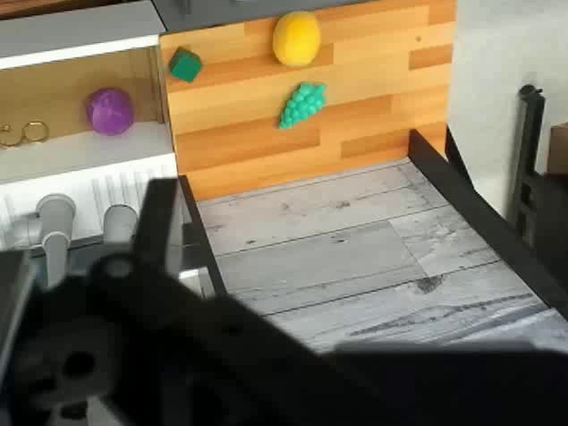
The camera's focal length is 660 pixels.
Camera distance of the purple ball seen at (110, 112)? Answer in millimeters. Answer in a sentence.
Judging by eye, the purple ball seen at (110, 112) is 870 mm from the camera.
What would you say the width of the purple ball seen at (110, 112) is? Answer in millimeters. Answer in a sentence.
The span of the purple ball seen at (110, 112) from edge to edge is 65 mm.
